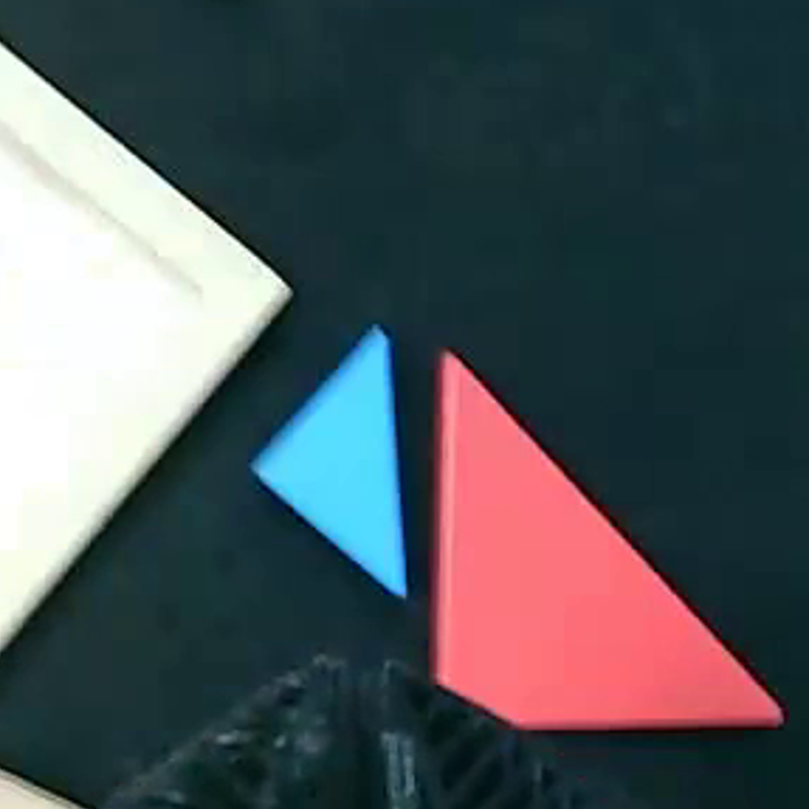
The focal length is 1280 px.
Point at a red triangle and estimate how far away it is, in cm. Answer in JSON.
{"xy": [565, 632], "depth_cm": 24.1}
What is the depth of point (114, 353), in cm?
22.2
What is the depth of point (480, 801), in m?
0.110
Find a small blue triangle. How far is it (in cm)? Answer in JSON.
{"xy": [334, 458], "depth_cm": 22.8}
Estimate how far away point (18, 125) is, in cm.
21.9
